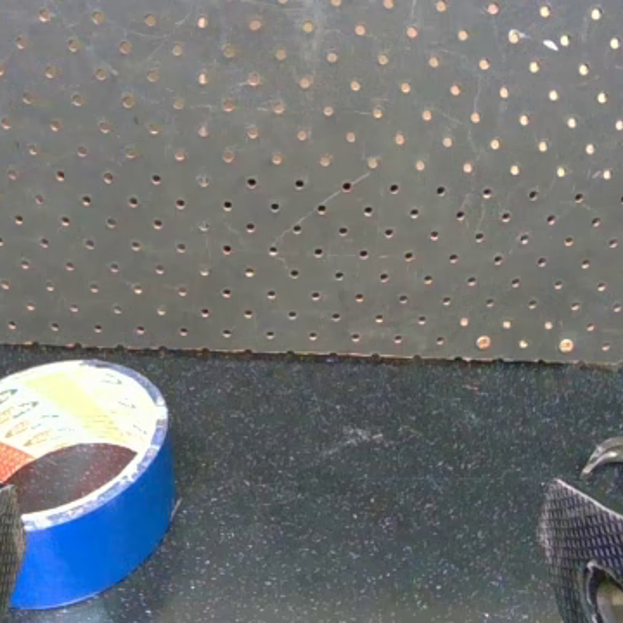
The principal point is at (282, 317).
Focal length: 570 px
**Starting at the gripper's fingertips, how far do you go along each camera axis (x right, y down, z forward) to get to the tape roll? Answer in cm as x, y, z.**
(-10.8, 2.5, 17.0)

